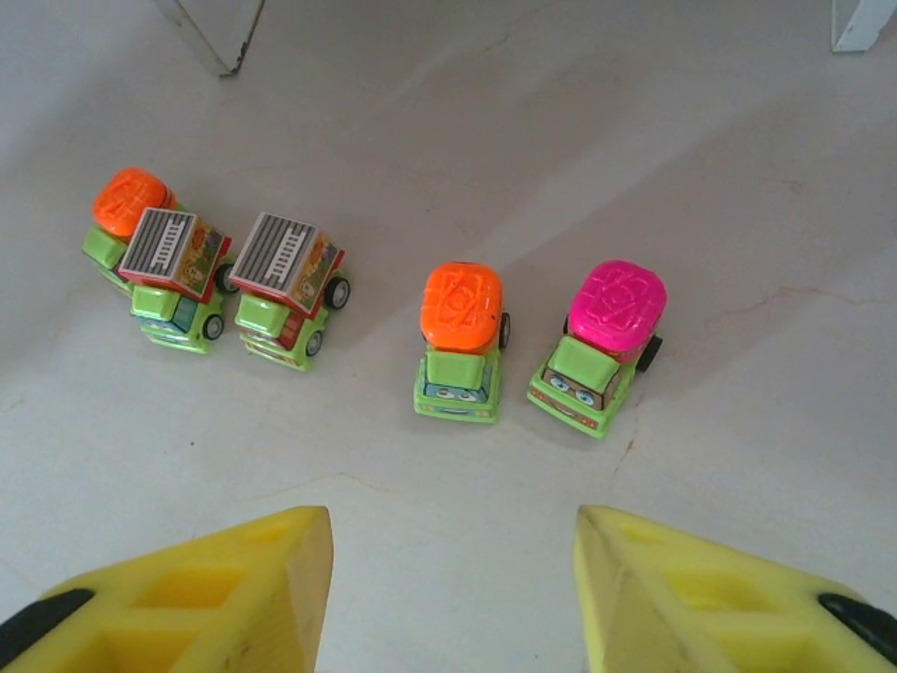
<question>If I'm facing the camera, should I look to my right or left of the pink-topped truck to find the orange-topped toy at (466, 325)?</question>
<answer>right</answer>
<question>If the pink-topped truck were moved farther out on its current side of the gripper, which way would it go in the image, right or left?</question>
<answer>right</answer>
